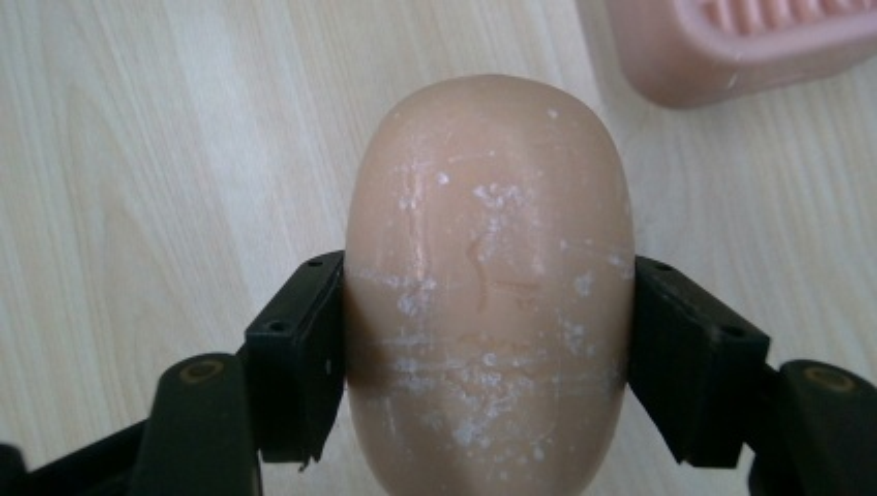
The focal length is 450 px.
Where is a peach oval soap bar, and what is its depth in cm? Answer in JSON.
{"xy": [489, 261], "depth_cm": 7.0}
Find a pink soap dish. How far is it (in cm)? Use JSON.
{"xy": [708, 50], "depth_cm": 11.4}
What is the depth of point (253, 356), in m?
0.066
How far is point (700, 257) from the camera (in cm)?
14.9
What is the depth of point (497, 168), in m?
0.071
